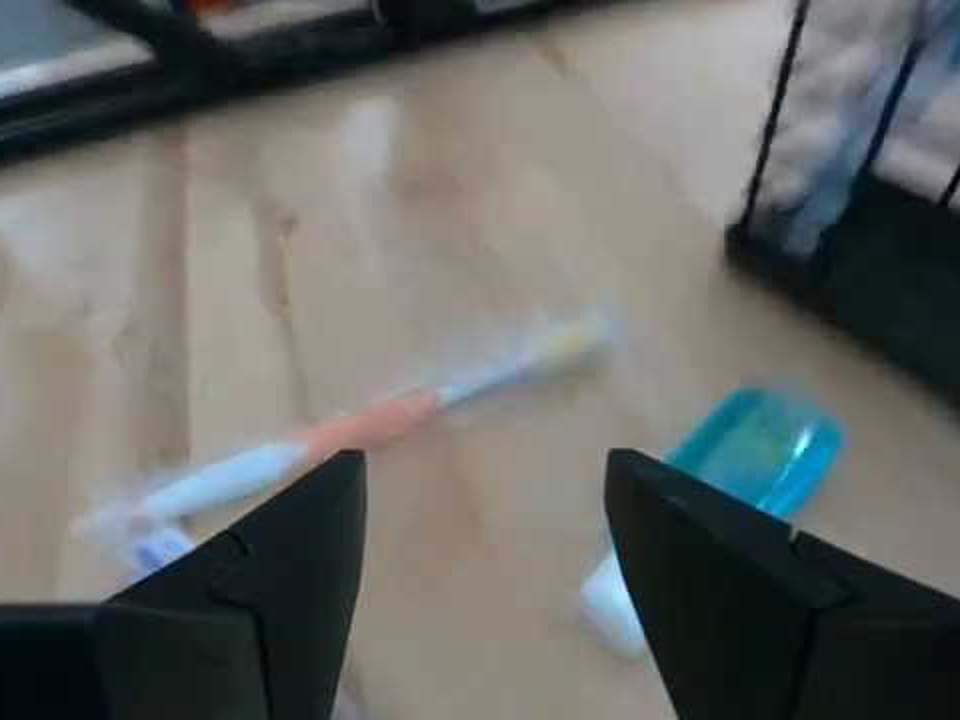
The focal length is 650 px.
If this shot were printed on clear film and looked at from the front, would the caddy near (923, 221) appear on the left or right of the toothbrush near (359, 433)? right
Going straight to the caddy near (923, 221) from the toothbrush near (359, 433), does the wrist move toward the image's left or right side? right
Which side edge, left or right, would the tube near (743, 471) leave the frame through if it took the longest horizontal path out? left
